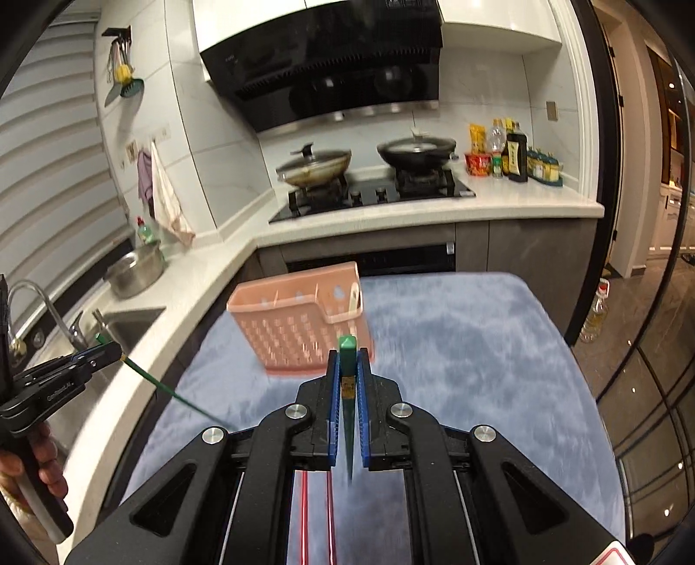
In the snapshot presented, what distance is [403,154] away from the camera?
89.0 centimetres

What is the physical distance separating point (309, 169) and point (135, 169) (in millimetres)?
741

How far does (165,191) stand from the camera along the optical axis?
0.759 meters

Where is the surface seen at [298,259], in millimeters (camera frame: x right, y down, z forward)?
(-179, -114, 938)

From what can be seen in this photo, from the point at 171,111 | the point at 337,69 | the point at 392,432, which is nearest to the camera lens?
the point at 392,432

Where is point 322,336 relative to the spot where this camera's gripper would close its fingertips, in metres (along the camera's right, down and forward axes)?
(-0.038, 0.025, 0.242)

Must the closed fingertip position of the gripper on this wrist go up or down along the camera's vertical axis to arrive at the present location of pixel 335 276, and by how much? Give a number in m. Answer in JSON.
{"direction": "up", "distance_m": 0.058}

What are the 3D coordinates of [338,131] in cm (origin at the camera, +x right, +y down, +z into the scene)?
(-5.4, -79.4, 116.4)

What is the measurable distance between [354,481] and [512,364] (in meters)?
0.266

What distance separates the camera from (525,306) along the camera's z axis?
1.392 feet

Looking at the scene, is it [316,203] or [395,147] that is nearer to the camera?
[395,147]

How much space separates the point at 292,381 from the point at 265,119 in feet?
3.954

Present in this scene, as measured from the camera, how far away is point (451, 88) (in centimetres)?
95.9

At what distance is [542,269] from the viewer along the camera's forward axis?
838 millimetres

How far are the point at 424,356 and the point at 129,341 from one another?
0.895m

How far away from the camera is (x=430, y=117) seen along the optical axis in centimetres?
106.6

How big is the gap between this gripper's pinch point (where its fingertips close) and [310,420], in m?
0.060

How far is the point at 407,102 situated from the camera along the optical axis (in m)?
0.981

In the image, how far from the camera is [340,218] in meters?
0.852

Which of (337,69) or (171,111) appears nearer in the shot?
(171,111)

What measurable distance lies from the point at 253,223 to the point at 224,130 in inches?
17.61

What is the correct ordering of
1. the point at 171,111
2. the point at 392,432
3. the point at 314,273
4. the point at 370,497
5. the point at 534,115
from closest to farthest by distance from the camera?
the point at 392,432 < the point at 370,497 < the point at 314,273 < the point at 171,111 < the point at 534,115

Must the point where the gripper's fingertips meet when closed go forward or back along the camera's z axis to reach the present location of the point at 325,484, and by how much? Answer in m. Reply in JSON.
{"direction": "forward", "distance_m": 0.128}

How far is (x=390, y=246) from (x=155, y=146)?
955 mm

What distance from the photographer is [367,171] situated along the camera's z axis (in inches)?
49.47

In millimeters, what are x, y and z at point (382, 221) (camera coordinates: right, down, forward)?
(102, -219, 813)

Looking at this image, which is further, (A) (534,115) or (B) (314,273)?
(A) (534,115)
